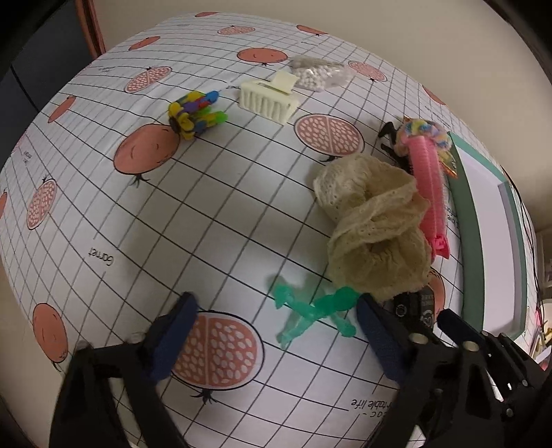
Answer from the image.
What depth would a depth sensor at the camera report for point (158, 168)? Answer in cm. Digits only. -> 15.3
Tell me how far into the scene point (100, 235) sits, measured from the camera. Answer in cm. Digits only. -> 13.2
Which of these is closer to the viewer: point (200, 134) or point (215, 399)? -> point (215, 399)
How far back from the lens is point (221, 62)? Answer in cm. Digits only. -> 20.7
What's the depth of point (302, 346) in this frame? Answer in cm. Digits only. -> 13.1
